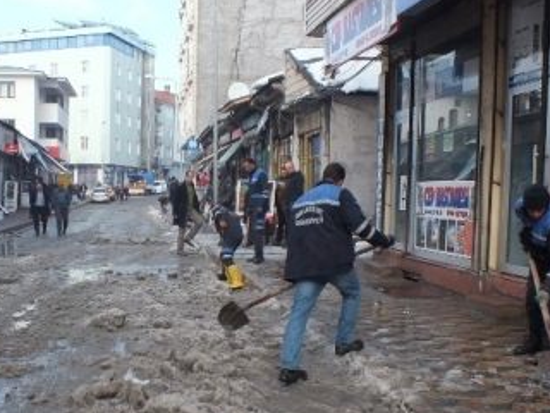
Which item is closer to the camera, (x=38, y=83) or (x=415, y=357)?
(x=415, y=357)

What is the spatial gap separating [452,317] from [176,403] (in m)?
4.58

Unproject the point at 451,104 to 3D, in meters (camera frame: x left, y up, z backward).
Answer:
(-2.37, 1.40, -11.89)

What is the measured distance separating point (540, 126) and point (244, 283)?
412cm

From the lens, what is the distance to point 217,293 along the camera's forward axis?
10.8m

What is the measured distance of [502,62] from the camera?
406 inches

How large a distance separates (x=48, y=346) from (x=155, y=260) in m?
8.43

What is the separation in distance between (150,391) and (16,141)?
107 feet

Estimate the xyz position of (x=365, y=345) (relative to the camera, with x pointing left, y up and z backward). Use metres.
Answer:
(-0.76, -1.19, -7.64)

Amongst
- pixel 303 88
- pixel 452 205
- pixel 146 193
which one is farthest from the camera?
pixel 146 193

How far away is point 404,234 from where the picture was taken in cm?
1362

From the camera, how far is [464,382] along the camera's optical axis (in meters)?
6.25

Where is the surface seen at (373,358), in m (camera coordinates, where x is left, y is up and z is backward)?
(-0.77, -1.20, -7.04)

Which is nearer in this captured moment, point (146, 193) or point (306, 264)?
point (306, 264)

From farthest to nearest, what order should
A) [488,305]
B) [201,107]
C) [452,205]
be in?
[201,107] > [452,205] > [488,305]

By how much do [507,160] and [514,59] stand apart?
118 centimetres

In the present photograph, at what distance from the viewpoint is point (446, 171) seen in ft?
39.4

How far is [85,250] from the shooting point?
1833cm

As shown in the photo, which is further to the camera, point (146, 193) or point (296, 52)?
point (146, 193)

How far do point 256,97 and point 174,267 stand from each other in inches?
491

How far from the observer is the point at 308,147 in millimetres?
21557

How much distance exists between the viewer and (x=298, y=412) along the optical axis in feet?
18.4

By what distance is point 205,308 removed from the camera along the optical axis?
9499 millimetres
